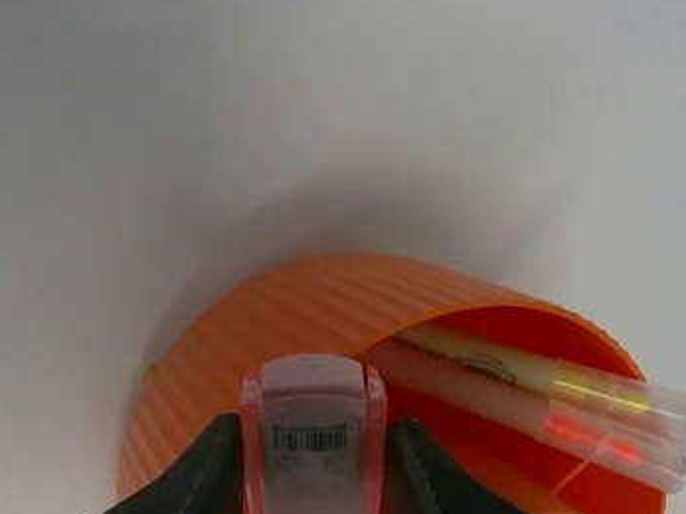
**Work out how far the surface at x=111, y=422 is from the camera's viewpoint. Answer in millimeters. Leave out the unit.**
241

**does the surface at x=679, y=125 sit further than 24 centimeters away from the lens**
yes

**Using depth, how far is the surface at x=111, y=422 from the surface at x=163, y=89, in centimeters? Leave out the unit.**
10.3

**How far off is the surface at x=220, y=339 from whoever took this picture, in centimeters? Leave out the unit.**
20.8

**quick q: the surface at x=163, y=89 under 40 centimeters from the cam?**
yes

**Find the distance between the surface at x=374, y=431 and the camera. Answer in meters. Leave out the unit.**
0.138

